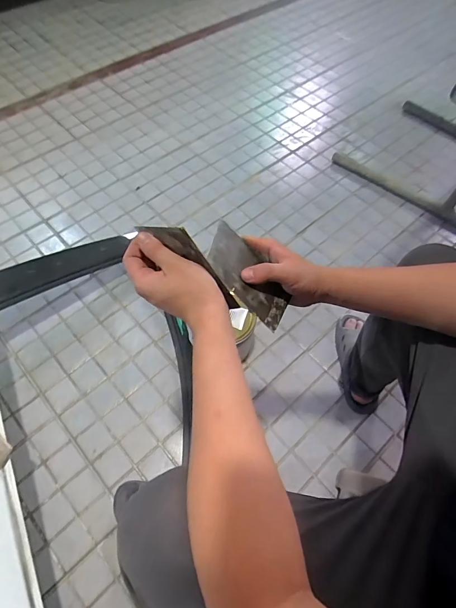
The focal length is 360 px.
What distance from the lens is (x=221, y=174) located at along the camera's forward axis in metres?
1.510

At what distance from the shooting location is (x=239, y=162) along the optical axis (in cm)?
156.4

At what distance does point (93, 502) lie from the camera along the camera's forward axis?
2.764 ft

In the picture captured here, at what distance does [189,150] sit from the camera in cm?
161.3

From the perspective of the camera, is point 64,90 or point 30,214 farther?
point 64,90

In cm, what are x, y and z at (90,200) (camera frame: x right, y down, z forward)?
(-52.8, -39.5, 138.5)

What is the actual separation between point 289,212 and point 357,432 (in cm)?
85.3

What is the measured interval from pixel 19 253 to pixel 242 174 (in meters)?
0.907

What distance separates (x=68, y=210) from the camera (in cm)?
133.8

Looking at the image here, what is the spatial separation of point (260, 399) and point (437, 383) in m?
0.541

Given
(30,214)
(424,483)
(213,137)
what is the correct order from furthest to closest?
1. (213,137)
2. (30,214)
3. (424,483)

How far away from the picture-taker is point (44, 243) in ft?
4.107

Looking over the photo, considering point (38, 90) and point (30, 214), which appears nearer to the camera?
point (30, 214)

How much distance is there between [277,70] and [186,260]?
2.423m

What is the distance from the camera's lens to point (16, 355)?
3.388ft

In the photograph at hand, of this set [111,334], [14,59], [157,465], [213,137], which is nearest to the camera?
[157,465]

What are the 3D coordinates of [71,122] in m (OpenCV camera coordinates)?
(-0.720, -0.839, 1.666)

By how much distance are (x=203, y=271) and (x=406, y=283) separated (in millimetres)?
276

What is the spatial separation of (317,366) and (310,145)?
116.9 centimetres

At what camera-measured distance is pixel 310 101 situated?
2.019m

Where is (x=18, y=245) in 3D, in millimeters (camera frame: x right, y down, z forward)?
(-725, -204, 1247)

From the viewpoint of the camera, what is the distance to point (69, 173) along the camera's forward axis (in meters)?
1.456

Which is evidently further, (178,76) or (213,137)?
(178,76)
